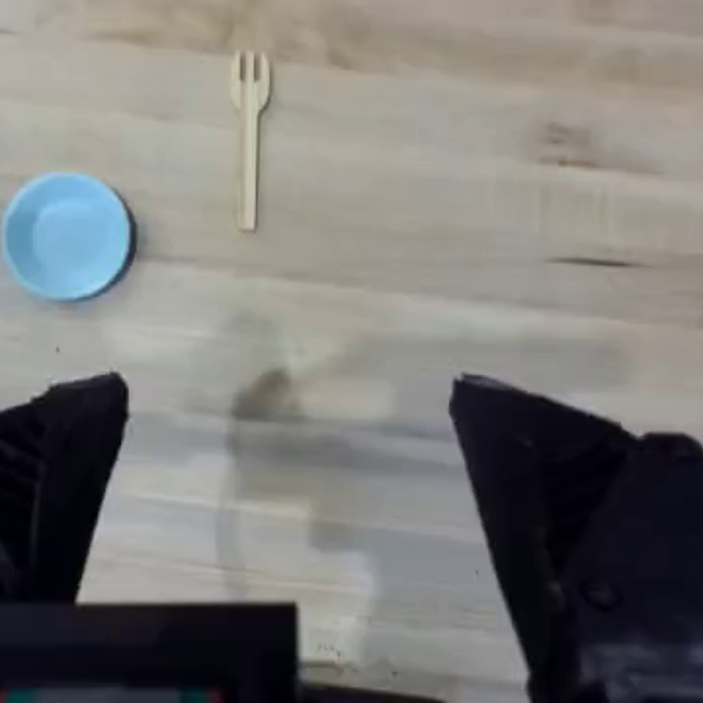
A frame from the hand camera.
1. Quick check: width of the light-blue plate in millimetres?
79 millimeters
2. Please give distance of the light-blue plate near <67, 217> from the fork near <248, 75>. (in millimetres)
143 millimeters
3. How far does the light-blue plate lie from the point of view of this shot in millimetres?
439 millimeters
